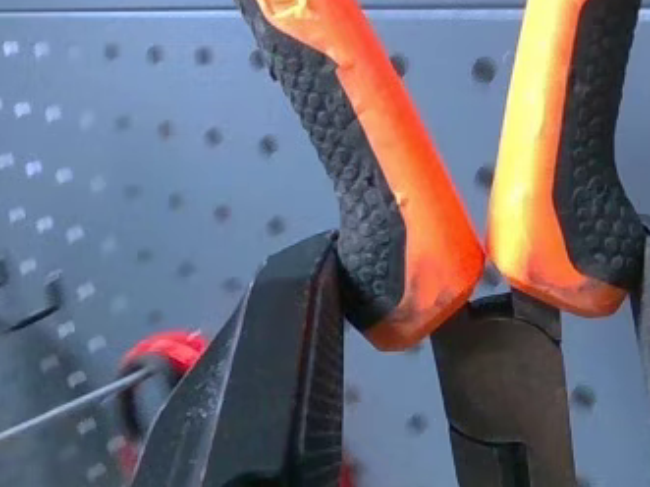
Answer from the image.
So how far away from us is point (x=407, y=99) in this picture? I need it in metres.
around 0.08 metres
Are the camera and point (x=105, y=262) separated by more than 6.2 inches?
yep
